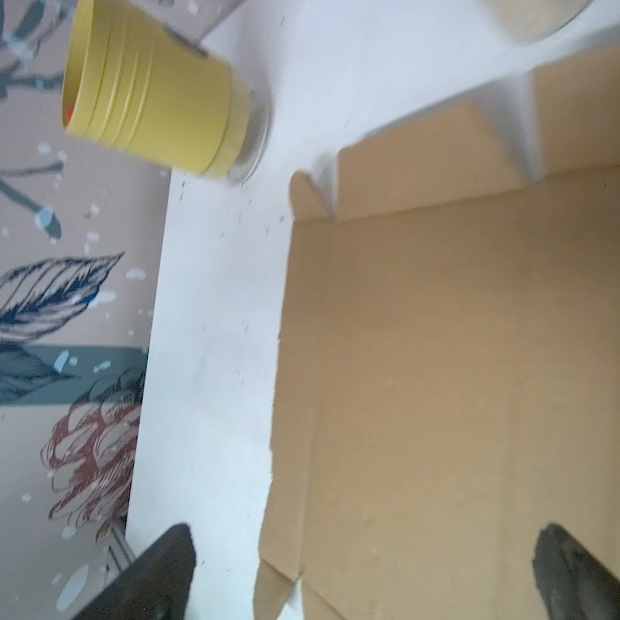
Prompt: In photo terms, if a rope tied to the cardboard at (617, 351) is pulled leftwards, does the cardboard at (617, 351) move toward the centre or away from the centre?
Response: toward the centre

Prompt: Turning the image 90 degrees counterclockwise, in which half would the yellow cup land, bottom or top?
Response: bottom

